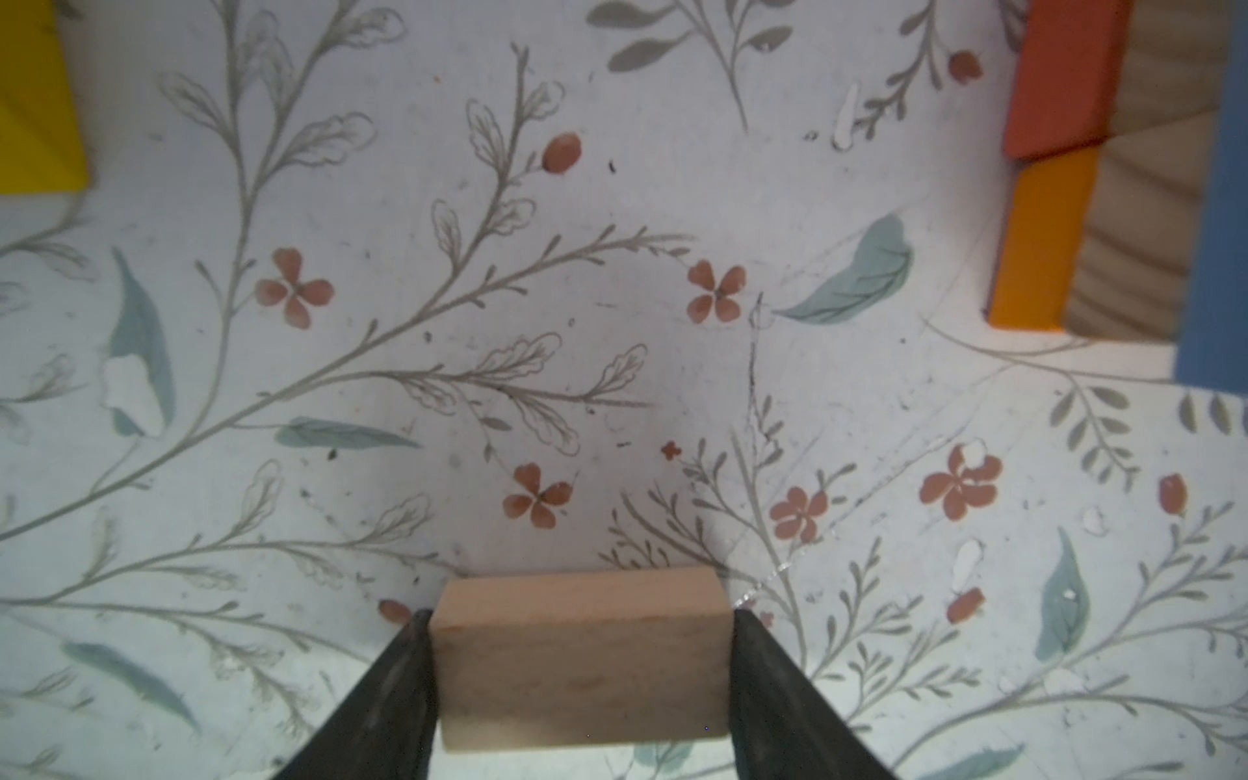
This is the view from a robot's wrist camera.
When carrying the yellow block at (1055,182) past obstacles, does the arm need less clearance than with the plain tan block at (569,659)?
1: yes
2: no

1

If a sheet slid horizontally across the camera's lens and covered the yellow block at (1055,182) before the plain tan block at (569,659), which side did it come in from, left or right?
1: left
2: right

2

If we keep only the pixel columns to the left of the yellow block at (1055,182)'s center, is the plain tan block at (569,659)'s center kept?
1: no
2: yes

2

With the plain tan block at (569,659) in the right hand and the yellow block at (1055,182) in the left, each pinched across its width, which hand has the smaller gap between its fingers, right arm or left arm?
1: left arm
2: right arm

1

